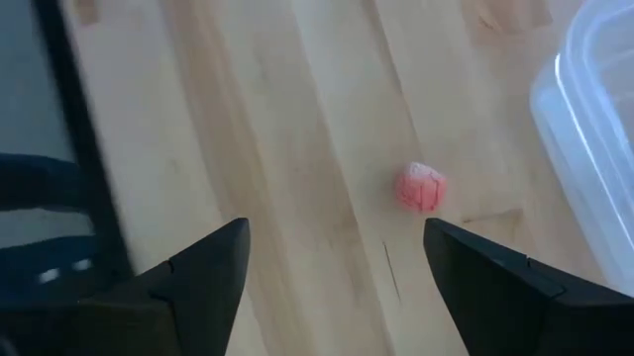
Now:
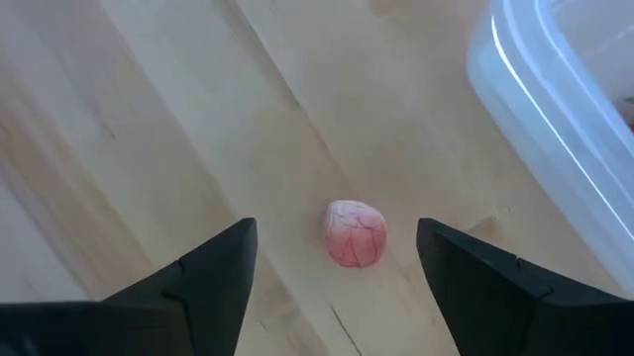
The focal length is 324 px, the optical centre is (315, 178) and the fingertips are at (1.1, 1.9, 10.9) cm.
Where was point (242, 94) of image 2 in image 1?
[364, 73]
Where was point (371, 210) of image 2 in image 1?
[438, 173]
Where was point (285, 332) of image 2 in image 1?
[345, 254]
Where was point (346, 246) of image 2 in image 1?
[417, 190]
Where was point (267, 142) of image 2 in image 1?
[374, 111]
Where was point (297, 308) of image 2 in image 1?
[359, 237]
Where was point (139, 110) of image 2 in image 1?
[290, 67]
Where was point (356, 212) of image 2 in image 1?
[429, 169]
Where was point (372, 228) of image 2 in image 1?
[438, 182]
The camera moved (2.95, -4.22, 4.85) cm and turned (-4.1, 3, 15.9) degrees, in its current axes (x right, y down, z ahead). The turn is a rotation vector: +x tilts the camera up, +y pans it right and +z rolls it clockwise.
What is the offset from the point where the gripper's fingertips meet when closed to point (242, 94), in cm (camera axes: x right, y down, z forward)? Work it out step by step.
Match in image 1: (364, 73)
Lens distortion: small
Corrected for the turn = (364, 73) rotated by (4.1, -3, -15.9) degrees = (314, 40)
Parallax in x = 314 − 242 = 72 px
Pixels from centre = 314 − 315 = -1 px
Depth = (focal length × move right − pixels from centre × move ahead) ÷ parallax = (324 × 2.95 − (-1) × 4.85) ÷ 72 = (955.8 − (-4.85)) ÷ 72 = 960.65 ÷ 72 = 13.3 cm
Right of the camera = (x − centre x) × depth ÷ focal length = (242 − 315) × 13.3 ÷ 324 = -3.0 cm
Down from the camera = (y − centre y) × depth ÷ focal length = (94 − 178) × 13.3 ÷ 324 = -3.4 cm
From the fingertips = (right, down, depth) − fingertips = (-3.0, -3.4, 13.3) − (1.1, 1.9, 10.9) = (-4.1, -5.3, 2.4) cm
Is that point where the fingertips would close? no
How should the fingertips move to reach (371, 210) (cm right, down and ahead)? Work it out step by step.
Match in image 1: (438, 173)
Lens distortion: small
Corrected for the turn = (438, 173) rotated by (4.1, -3, -15.9) degrees = (411, 119)
Parallax in y = 119 − 210 = -91 px
Pixels from centre = 119 − 178 = -59 px
Depth = (focal length × move down − pixels from centre × move ahead) ÷ parallax = (324 × (-4.22) − (-59) × 4.85) ÷ (-91) = (-1367.28 − (-286.15)) ÷ (-91) = -1081.13 ÷ (-91) = 11.9 cm
Right of the camera = (x − centre x) × depth ÷ focal length = (371 − 315) × 11.9 ÷ 324 = 2.1 cm
Down from the camera = (y − centre y) × depth ÷ focal length = (210 − 178) × 11.9 ÷ 324 = 1.2 cm
From the fingertips = (right, down, depth) − fingertips = (2.1, 1.2, 11.9) − (1.1, 1.9, 10.9) = (1.0, -0.7, 1.0) cm
Is that point where the fingertips would close? maybe
